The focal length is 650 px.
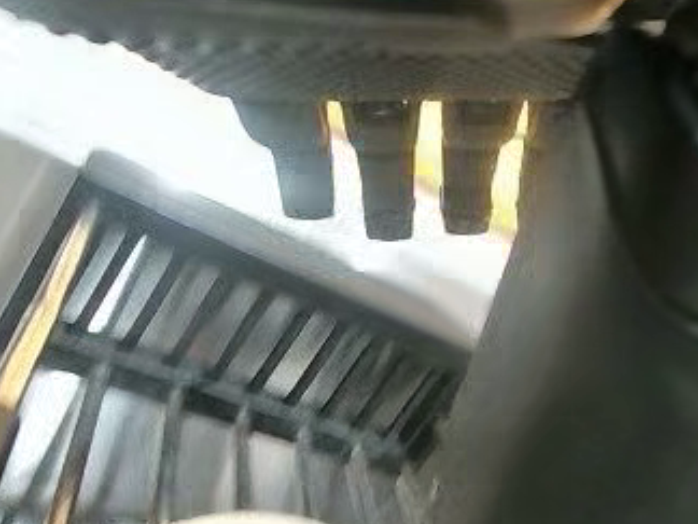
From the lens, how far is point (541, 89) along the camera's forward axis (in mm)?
71

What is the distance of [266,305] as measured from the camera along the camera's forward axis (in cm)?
32.7

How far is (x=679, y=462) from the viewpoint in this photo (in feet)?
0.165

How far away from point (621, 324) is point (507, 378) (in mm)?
17

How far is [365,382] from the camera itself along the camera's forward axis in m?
0.343

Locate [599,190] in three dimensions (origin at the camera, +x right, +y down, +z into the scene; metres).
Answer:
(0.020, -0.006, 0.049)

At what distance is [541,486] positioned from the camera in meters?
0.058

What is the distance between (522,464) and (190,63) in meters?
0.056

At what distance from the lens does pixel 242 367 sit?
33.7 cm

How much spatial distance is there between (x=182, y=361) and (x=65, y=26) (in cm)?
27.9

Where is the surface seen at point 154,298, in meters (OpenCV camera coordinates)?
(-0.087, 0.017, 0.321)

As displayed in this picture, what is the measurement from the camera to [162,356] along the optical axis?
0.331 m

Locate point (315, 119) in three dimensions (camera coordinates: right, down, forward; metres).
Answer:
(-0.005, -0.024, 0.114)

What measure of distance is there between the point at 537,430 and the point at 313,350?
28.2 cm

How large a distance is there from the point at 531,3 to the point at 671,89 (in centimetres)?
1.4

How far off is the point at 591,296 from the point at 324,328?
0.937 feet

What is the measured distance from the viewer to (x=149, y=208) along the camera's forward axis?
1.016 ft

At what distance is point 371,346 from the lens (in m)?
0.337
